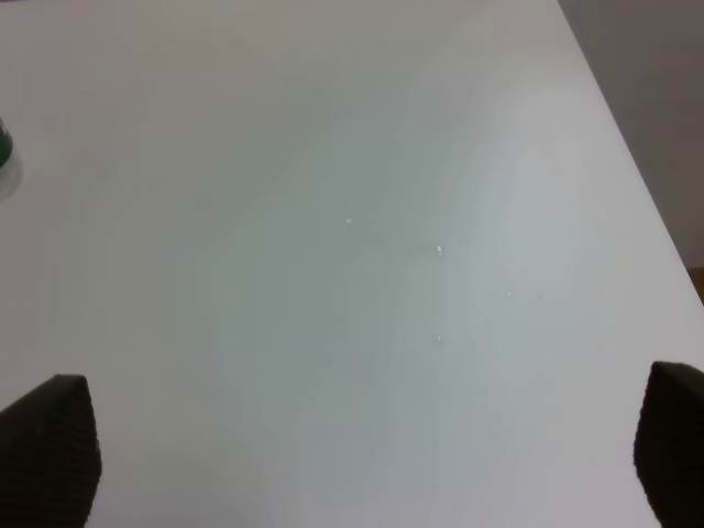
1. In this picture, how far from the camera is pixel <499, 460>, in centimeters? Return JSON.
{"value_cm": 34.1}
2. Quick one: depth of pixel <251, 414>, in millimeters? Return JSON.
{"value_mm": 348}
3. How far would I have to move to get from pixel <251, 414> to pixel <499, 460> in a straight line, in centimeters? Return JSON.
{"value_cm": 12.9}
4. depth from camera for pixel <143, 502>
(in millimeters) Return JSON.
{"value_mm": 316}
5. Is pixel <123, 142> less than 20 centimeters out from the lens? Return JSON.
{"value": false}
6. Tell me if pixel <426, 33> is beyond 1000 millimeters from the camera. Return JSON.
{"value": false}
